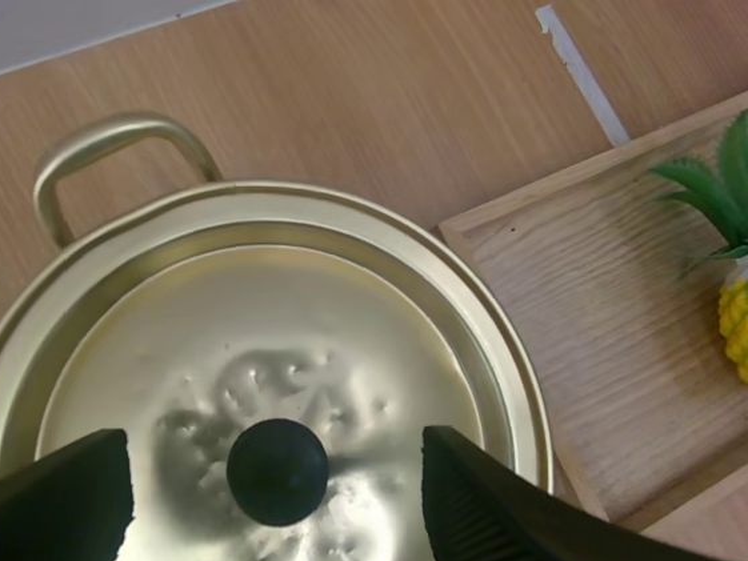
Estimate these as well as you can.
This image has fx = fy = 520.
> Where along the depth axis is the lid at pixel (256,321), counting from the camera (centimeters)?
around 15.5 cm
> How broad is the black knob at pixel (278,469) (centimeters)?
around 2.5 cm
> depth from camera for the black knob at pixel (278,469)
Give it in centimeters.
around 12.3 cm
